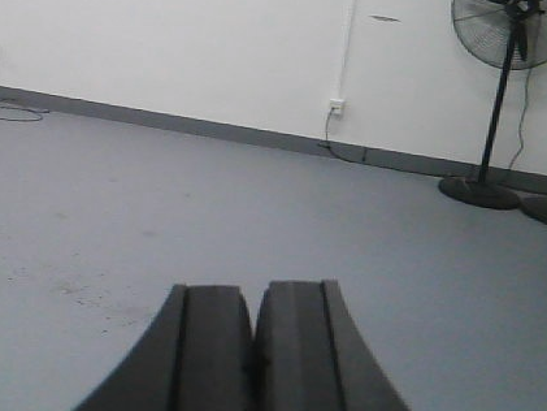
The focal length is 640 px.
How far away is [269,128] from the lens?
12.014 ft

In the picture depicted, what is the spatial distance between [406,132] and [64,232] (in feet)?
6.57

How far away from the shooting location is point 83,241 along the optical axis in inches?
88.24

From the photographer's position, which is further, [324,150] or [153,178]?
[324,150]

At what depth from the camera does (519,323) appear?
212.4cm

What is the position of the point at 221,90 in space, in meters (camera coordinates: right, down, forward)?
(-0.298, -0.661, 3.636)

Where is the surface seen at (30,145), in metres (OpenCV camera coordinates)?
(-1.210, -0.301, 3.150)

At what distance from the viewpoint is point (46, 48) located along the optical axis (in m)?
3.71

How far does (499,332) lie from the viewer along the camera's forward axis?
2050 millimetres

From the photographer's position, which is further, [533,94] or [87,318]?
[533,94]

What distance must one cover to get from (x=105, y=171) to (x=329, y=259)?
3.898ft

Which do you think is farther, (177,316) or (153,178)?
(153,178)

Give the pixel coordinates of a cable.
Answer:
(1, 104)

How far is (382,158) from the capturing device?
3.60m

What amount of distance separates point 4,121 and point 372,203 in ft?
6.72

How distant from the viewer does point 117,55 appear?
366.3cm

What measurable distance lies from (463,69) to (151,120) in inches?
69.81

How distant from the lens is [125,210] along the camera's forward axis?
2.56 meters
